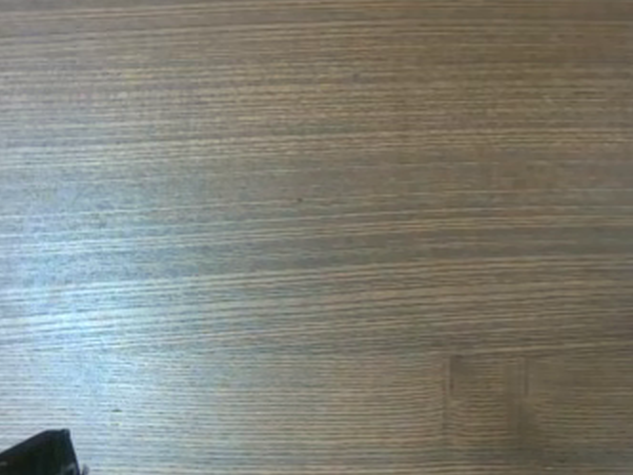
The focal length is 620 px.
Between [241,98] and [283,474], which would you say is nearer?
[283,474]

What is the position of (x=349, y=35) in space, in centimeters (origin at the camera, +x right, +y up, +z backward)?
(1.8, 10.4, -32.0)

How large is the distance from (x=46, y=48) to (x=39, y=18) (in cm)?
1.7

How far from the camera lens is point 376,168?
308 millimetres

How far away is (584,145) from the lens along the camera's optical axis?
302 mm

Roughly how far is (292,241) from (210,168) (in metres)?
0.055

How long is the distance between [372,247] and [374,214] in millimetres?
16

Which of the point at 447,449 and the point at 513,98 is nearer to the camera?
the point at 447,449

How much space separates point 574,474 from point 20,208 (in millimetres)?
296

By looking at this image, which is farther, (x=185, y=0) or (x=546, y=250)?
(x=185, y=0)

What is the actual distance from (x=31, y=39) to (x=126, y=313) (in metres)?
0.150

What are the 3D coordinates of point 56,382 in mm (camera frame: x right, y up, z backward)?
(-121, -68, -303)

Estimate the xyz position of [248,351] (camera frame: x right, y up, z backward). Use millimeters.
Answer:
(-31, -55, -298)

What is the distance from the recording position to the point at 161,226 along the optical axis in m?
0.311

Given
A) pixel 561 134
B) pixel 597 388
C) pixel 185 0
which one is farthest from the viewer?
pixel 185 0

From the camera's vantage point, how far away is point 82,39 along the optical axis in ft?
1.083

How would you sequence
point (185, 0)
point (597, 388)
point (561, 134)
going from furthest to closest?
point (185, 0)
point (561, 134)
point (597, 388)

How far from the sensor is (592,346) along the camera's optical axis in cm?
28.7

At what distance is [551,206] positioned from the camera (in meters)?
0.299

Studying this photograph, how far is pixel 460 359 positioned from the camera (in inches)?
11.43

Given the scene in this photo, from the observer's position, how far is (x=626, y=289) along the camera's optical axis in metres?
0.290

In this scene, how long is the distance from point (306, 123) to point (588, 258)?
0.156 m

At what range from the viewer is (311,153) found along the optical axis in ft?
1.023
